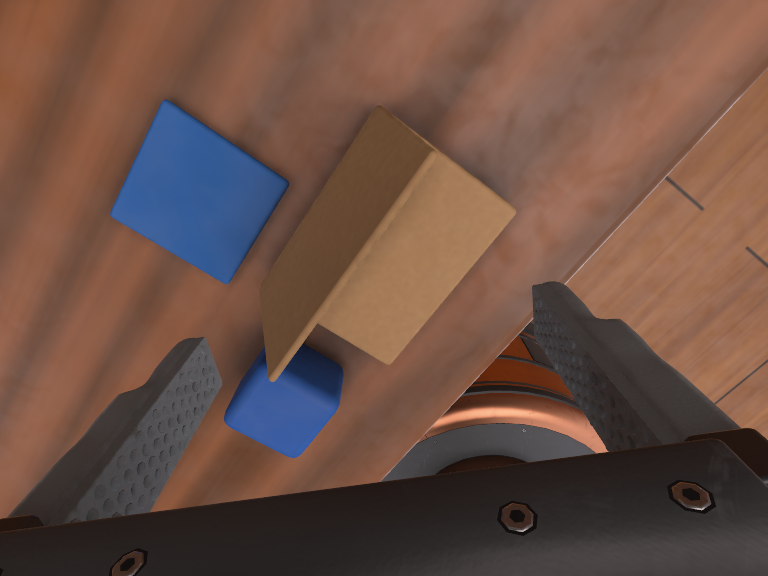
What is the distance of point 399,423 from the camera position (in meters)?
0.349

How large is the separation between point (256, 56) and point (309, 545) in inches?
10.19

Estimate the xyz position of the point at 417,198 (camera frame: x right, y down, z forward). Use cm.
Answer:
(1.9, -5.1, 25.1)

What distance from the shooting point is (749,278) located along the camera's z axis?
3.644 feet

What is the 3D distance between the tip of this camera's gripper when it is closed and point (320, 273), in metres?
0.066

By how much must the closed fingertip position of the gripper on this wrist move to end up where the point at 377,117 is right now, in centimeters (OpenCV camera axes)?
(0.1, -10.3, 7.2)

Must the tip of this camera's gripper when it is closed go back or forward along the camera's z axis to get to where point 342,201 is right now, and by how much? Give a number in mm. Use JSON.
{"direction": "forward", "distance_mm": 68}

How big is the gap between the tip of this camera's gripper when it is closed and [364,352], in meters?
0.174

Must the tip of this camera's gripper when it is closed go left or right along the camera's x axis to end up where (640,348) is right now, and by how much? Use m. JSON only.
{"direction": "right", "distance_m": 0.064}

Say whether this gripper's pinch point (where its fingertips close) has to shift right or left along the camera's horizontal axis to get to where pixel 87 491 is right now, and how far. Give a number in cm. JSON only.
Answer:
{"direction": "left", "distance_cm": 5.6}

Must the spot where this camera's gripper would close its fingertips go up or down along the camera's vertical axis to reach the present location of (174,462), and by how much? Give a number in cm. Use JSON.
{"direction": "down", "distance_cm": 3.2}

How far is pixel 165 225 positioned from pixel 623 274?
1109 millimetres

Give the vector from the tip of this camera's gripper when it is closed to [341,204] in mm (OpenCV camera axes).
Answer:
(-16, -58, 67)

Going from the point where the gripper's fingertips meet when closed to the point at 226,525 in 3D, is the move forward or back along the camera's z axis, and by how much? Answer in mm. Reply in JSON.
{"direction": "back", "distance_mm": 91}

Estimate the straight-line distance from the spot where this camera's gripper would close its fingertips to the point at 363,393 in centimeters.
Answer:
19.7

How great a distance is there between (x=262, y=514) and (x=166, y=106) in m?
0.257

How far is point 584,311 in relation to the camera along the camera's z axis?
123 mm

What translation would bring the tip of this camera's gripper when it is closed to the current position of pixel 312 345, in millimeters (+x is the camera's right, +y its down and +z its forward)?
(-47, 25, 169)

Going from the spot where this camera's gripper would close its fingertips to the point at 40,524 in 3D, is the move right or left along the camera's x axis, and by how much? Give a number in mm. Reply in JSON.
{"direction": "left", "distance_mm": 59}

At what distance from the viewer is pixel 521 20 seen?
0.241m
